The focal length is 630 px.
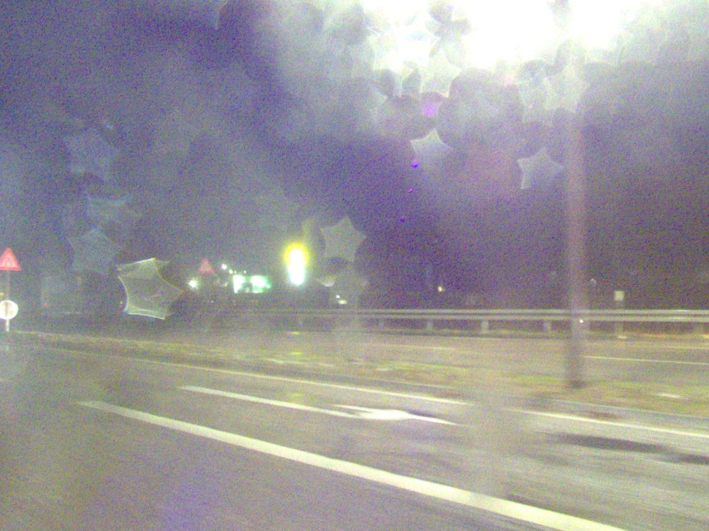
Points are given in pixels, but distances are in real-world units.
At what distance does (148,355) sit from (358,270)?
60.6m

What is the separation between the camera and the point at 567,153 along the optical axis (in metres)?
7.88

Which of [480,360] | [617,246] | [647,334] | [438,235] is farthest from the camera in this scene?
[617,246]

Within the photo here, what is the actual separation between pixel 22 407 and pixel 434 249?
111ft

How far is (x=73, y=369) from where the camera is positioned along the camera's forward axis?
1168 centimetres

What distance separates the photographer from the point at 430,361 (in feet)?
39.1

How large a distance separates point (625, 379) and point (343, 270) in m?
68.1

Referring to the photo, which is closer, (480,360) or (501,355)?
(480,360)

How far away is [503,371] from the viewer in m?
9.28

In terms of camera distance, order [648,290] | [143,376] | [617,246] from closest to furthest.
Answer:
[143,376] < [648,290] < [617,246]

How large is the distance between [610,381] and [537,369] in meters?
2.27

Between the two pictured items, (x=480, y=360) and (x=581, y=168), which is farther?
(x=480, y=360)

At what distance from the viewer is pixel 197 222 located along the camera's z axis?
2818 cm

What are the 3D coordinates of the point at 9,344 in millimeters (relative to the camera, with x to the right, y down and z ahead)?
(-10071, 2231, 18795)

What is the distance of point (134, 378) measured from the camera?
1052 cm

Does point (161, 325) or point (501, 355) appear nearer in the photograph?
point (501, 355)

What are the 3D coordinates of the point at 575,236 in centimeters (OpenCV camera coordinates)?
(281, -36, 784)

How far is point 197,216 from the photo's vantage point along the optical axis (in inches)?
1109

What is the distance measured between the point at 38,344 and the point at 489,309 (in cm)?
1453

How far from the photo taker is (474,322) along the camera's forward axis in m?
21.4

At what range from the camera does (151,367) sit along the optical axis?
1184cm

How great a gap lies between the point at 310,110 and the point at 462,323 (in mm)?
22007

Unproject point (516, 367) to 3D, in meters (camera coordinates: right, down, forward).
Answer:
(2.77, 1.69, 10.55)
